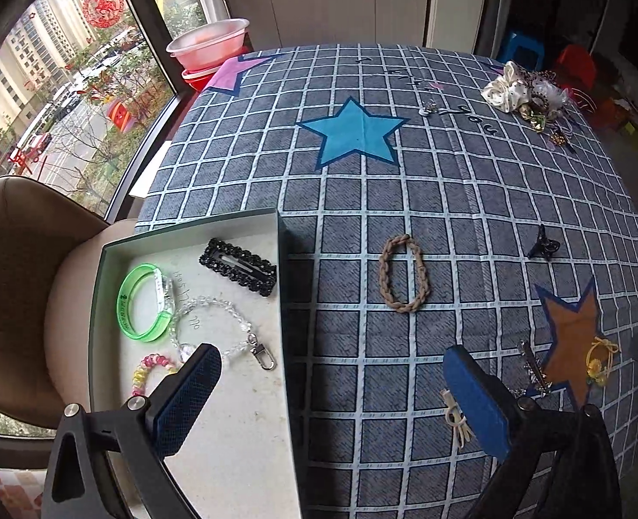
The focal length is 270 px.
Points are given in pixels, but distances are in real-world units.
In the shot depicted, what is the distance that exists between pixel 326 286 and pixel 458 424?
15.9cm

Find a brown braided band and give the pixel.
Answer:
(403, 273)

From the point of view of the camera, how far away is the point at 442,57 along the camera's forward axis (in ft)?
1.19

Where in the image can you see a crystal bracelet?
[215, 319]

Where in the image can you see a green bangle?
[143, 302]

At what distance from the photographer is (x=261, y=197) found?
26.1 cm

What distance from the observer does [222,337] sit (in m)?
0.21

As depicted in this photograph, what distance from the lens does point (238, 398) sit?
18.6cm

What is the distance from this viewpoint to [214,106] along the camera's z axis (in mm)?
350

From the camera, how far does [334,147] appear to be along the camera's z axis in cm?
27.8

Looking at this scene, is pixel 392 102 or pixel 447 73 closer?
pixel 392 102

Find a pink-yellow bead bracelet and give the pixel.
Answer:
[146, 368]

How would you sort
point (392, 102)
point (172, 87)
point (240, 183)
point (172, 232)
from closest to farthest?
point (172, 232), point (240, 183), point (392, 102), point (172, 87)

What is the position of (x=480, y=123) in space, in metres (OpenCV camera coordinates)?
(0.213, -0.186, 0.278)

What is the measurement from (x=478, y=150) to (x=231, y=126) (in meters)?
0.32

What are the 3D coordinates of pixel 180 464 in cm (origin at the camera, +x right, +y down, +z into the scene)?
(-12.9, 18.2, 16.4)

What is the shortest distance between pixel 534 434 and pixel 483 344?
159 mm

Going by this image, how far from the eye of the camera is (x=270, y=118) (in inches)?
12.36

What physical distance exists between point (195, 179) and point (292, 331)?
215 mm

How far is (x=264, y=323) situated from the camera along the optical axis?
0.21 meters

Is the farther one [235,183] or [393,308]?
[235,183]

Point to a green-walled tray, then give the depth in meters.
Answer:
(189, 229), 0.225 meters

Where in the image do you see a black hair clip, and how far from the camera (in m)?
[238, 266], 0.223 m
